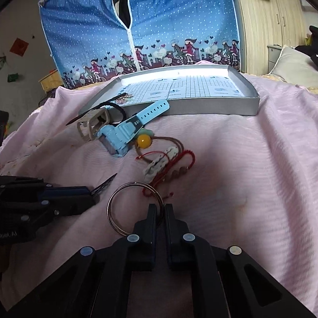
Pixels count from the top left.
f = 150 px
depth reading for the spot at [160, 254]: 91mm.
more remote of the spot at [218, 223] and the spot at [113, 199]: The spot at [113, 199].
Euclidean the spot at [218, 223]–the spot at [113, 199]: 93mm.
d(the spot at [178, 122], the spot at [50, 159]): 198mm.
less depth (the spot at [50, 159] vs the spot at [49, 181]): The spot at [49, 181].
